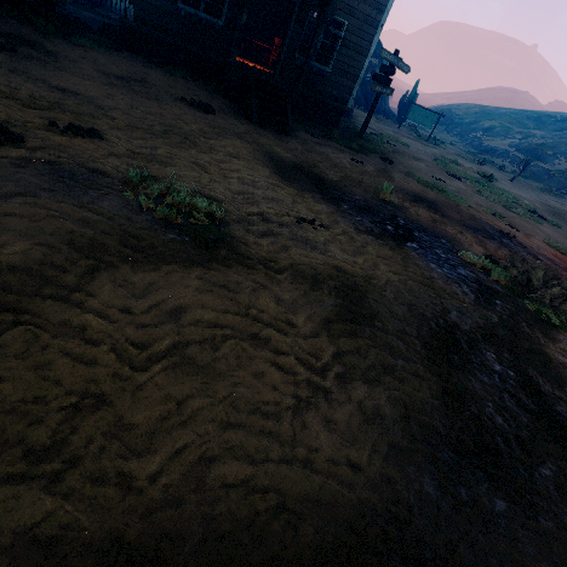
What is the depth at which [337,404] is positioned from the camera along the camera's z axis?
9.47ft

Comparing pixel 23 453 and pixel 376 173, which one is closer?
pixel 23 453

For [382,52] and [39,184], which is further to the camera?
[382,52]

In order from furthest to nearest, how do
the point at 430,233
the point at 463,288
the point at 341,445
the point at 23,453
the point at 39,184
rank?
the point at 430,233, the point at 463,288, the point at 39,184, the point at 341,445, the point at 23,453

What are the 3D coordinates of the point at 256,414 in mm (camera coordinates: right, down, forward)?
(-184, 888, 2527)

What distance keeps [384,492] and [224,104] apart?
11.7 meters

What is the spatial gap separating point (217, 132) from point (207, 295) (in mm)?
6481

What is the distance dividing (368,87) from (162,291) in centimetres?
3631

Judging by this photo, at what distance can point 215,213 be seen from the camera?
4.84m

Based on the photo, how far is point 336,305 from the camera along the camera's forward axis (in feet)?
13.4

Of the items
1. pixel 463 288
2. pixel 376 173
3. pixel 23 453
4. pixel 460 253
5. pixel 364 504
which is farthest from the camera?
pixel 376 173

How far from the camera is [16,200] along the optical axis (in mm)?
3540

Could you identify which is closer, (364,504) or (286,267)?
(364,504)

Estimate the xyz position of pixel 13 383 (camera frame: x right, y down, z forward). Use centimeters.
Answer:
(-150, 56, 210)

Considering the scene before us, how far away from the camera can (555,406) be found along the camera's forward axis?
4.05 metres

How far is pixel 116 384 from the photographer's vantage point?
7.67 ft

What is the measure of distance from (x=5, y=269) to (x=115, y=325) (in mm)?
915

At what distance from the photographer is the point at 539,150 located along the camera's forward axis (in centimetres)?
4457

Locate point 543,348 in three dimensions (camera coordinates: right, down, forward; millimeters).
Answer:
(3446, 878, 5129)

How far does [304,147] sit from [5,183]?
8.61 m

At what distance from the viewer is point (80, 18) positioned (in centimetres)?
1509

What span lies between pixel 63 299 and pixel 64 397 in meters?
0.95

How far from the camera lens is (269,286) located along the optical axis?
12.8 feet
